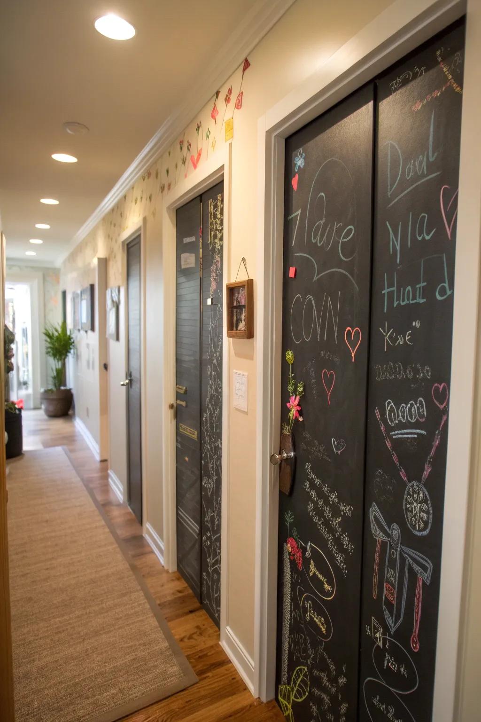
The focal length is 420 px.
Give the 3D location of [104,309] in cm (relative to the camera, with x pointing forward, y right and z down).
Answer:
(441, -143, -54)

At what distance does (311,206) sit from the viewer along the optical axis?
131 centimetres

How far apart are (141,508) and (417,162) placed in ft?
9.21

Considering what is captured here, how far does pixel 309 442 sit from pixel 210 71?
5.08 feet

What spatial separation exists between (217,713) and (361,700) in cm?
71

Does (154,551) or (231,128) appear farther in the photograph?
(154,551)

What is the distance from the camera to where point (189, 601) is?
2234mm

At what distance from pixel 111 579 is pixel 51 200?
10.5ft

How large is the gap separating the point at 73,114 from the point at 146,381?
1.57 metres

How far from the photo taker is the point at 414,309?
958 millimetres

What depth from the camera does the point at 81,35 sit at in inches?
60.2

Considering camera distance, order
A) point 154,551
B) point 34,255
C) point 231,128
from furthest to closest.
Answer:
point 34,255
point 154,551
point 231,128

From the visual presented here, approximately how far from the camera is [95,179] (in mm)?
3215

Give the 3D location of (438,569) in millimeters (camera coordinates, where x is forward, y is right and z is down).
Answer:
(903, 423, 447)

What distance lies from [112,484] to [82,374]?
232 cm

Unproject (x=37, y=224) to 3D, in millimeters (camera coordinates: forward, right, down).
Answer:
(4844, -2327, -1567)

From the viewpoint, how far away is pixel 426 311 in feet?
3.04

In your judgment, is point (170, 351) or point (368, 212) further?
point (170, 351)

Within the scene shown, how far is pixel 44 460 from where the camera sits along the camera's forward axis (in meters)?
4.49

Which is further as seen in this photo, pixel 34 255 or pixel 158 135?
pixel 34 255

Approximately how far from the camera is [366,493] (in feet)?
3.66

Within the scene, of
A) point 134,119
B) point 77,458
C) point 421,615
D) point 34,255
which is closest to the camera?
point 421,615

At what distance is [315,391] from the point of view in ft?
4.33
